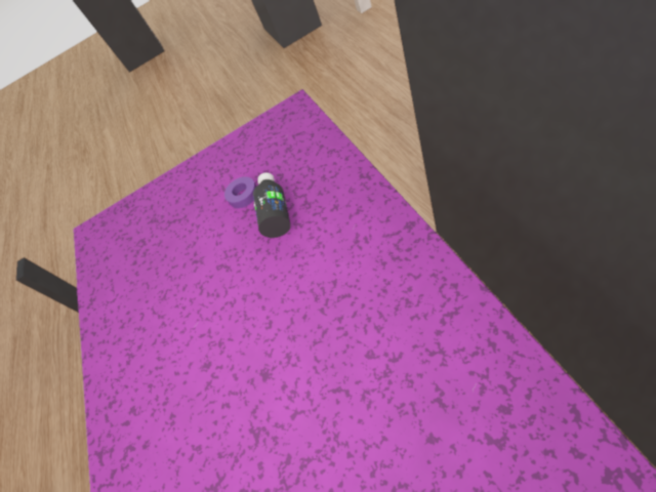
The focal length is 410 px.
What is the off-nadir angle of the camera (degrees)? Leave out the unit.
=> 38
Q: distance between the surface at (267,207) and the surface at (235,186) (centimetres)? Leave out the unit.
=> 15
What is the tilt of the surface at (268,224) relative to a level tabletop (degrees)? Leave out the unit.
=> 89
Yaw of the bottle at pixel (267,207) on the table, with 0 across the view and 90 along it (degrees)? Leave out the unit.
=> 77
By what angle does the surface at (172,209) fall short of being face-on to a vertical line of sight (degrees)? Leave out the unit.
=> 0
